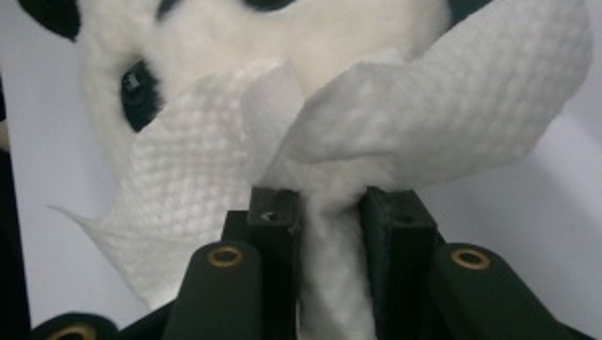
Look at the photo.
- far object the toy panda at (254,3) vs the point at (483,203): The point at (483,203)
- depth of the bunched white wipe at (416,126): 8cm
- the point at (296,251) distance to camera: 8cm
